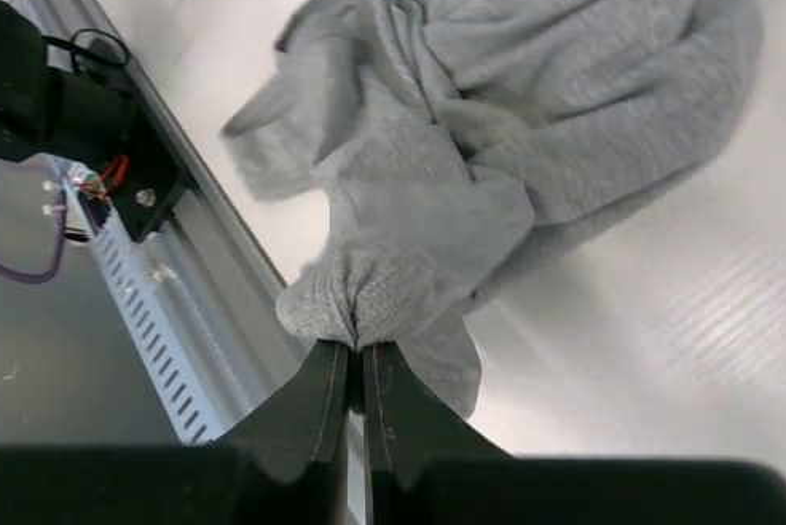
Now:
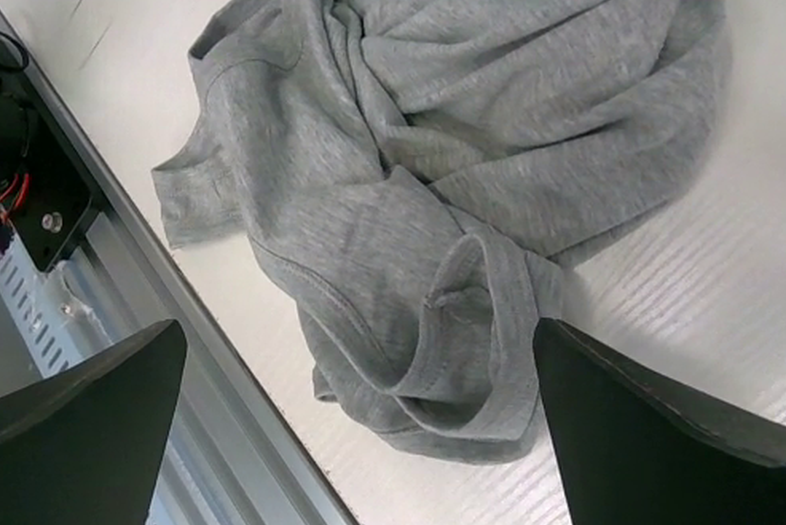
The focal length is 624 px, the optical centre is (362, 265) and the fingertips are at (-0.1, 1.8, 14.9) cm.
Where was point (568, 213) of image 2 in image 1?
[604, 174]
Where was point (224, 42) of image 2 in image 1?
[302, 29]
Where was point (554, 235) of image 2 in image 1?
[591, 195]
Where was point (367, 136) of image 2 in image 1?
[424, 108]
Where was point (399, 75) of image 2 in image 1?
[455, 55]
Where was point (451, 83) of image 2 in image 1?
[501, 59]
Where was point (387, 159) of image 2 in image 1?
[442, 128]
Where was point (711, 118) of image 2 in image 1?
[736, 84]
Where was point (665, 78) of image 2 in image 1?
[691, 46]
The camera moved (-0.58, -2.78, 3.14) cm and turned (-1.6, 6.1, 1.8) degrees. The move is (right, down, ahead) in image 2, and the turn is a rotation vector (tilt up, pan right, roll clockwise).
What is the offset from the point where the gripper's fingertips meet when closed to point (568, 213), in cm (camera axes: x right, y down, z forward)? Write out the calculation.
In image 1: (604, 174)
Lens distortion: small
Corrected for the turn = (604, 174) rotated by (1.6, -6.1, -1.8) degrees = (528, 153)
Shift in y = 153 - 213 = -60 px
Pixels from centre = 153 - 265 = -112 px
Depth = (focal length × move down - pixels from centre × move ahead) / shift = (624 × (-2.78) - (-112) × 3.14) / (-60) = (-1734.72 - (-351.68)) / (-60) = -1383.04 / (-60) = 23.1 cm
Right of the camera = (x - centre x) × depth / focal length = (568 - 362) × 23.1 / 624 = 7.6 cm
Down from the camera = (y - centre y) × depth / focal length = (213 - 265) × 23.1 / 624 = -1.9 cm
From the fingertips = (right, down, depth) - fingertips = (7.6, -1.9, 23.1) - (-0.1, 1.8, 14.9) = (7.7, -3.7, 8.2) cm
Would closing now pinch that exact spot? no
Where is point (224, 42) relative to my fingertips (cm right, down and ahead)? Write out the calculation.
In image 1: (302, 29)
Lens distortion: small
Corrected for the turn = (302, 29) rotated by (1.6, -6.1, -1.8) degrees = (225, 8)
Shift in y = 8 - 42 = -34 px
Pixels from centre = 8 - 265 = -257 px
Depth = (focal length × move down - pixels from centre × move ahead) / shift = (624 × (-2.78) - (-257) × 3.14) / (-34) = (-1734.72 - (-806.98)) / (-34) = -927.74 / (-34) = 27.3 cm
Right of the camera = (x - centre x) × depth / focal length = (224 - 362) × 27.3 / 624 = -6.0 cm
Down from the camera = (y - centre y) × depth / focal length = (42 - 265) × 27.3 / 624 = -9.8 cm
From the fingertips = (right, down, depth) - fingertips = (-6.0, -9.8, 27.3) - (-0.1, 1.8, 14.9) = (-5.9, -11.6, 12.4) cm
Would closing now pinch that exact spot? no
